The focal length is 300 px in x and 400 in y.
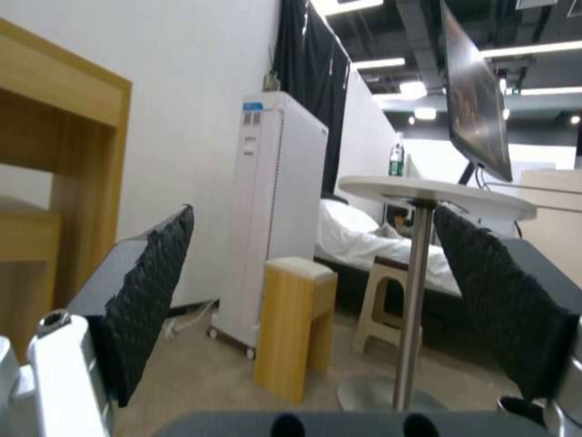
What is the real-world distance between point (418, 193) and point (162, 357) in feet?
4.084

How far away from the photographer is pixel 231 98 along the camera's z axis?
6.744ft

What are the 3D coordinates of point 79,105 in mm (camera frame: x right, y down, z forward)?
(-510, -204, 699)

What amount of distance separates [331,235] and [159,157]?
1480 mm

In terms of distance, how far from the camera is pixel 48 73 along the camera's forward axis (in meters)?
0.645

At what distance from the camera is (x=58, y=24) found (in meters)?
1.215

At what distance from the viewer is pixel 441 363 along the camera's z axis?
6.390 ft

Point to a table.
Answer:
(436, 197)

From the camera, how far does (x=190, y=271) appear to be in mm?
1924

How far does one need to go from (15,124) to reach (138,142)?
2.203ft

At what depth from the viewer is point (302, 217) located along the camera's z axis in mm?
1731

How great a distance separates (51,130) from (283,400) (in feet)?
3.698

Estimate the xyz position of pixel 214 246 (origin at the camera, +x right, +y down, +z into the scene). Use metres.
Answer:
(-0.549, 0.144, 2.077)

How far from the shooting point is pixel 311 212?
1.820m

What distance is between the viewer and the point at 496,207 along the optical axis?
1024 millimetres

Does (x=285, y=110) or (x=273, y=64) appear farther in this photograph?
(x=273, y=64)

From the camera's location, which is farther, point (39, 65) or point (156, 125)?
point (156, 125)

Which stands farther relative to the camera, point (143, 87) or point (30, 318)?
point (143, 87)
